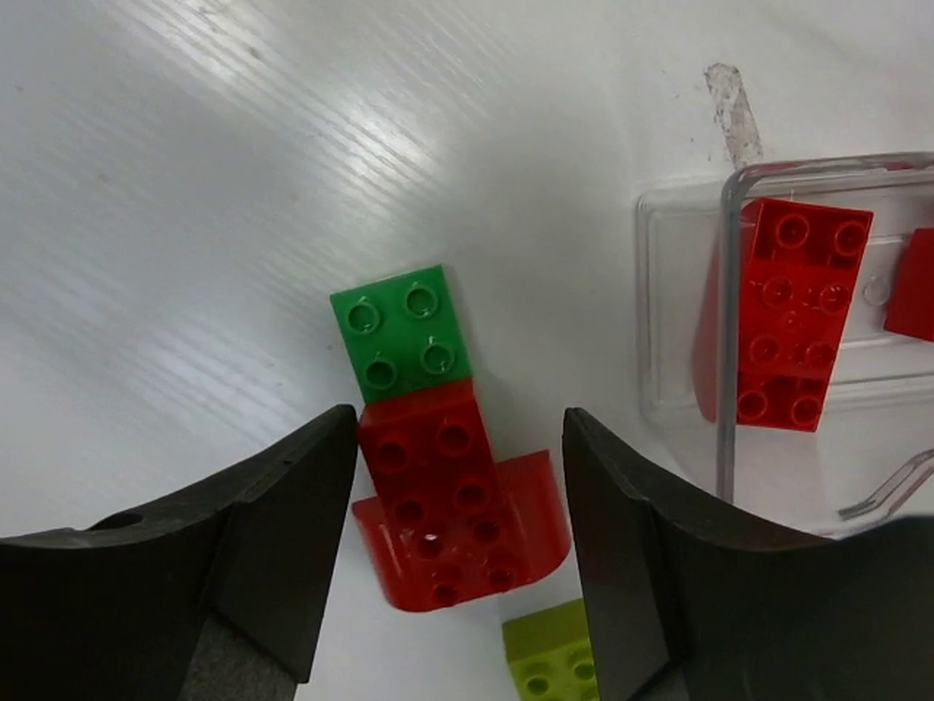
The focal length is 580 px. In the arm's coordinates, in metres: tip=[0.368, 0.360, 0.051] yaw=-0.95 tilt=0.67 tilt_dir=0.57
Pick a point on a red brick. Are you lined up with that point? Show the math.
Red brick: pixel (454, 504)
Going straight down, the gripper lands at: (457, 419)
Offset right in the picture ≈ -0.001 m
Offset up in the picture ≈ -0.022 m
Picture right, in the arm's axes = (cos(yaw), sin(yaw)) = (cos(-0.95), sin(-0.95)) = (0.582, -0.813)
Picture up, in the arm's axes = (-sin(yaw), cos(yaw)) = (0.813, 0.582)
Move = offset right × picture right + offset up × picture up = -0.001 × (0.582, -0.813) + (-0.022) × (0.813, 0.582) = (-0.018, -0.012) m
New position = tip + move = (0.368, 0.360) + (-0.018, -0.012) = (0.350, 0.348) m
Length of the move = √((-0.018)² + (-0.012)²) = 0.022 m
Lined up (within 0.02 m)? 0.022 ≥ 0.02, so no
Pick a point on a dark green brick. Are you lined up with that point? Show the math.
Dark green brick: pixel (402, 333)
Going straight down, the gripper lands at: (457, 419)
Offset right in the picture ≈ -0.015 m
Offset up in the picture ≈ 0.020 m
Picture right, in the arm's axes = (cos(yaw), sin(yaw)) = (cos(-0.95), sin(-0.95)) = (0.582, -0.813)
Picture up, in the arm's axes = (-sin(yaw), cos(yaw)) = (0.813, 0.582)
Move = offset right × picture right + offset up × picture up = -0.015 × (0.582, -0.813) + 0.020 × (0.813, 0.582) = (0.008, 0.024) m
New position = tip + move = (0.368, 0.360) + (0.008, 0.024) = (0.376, 0.384) m
Length of the move = √(0.008² + 0.024²) = 0.025 m
Lined up (within 0.02 m)? 0.025 ≥ 0.02, so no
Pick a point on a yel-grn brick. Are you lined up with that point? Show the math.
Yel-grn brick: pixel (547, 659)
Going straight down, the gripper lands at: (457, 419)
Offset right in the picture ≈ 0.029 m
Offset up in the picture ≈ -0.088 m
Picture right, in the arm's axes = (cos(yaw), sin(yaw)) = (cos(-0.95), sin(-0.95)) = (0.582, -0.813)
Picture up, in the arm's axes = (-sin(yaw), cos(yaw)) = (0.813, 0.582)
Move = offset right × picture right + offset up × picture up = 0.029 × (0.582, -0.813) + (-0.088) × (0.813, 0.582) = (-0.055, -0.075) m
New position = tip + move = (0.368, 0.360) + (-0.055, -0.075) = (0.313, 0.285) m
Length of the move = √((-0.055)² + (-0.075)²) = 0.093 m
Lined up (within 0.02 m)? 0.093 ≥ 0.02, so no
